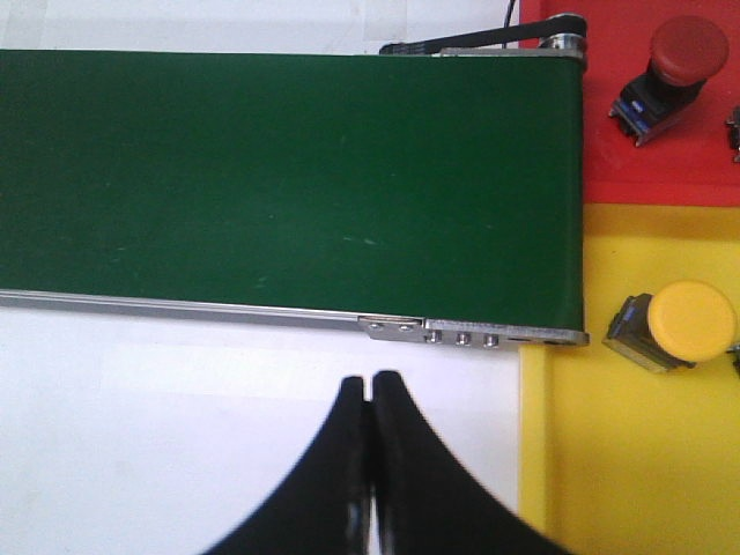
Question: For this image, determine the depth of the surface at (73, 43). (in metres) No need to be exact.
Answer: Estimated at 0.43 metres.

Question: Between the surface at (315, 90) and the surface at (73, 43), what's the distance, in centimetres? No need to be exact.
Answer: About 23 centimetres.

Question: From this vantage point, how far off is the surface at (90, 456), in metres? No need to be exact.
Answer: About 0.35 metres.

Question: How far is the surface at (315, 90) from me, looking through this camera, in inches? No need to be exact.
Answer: Its depth is about 13 inches.

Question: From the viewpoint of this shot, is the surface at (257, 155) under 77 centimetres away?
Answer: yep

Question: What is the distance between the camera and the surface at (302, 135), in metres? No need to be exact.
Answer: 0.32 metres.

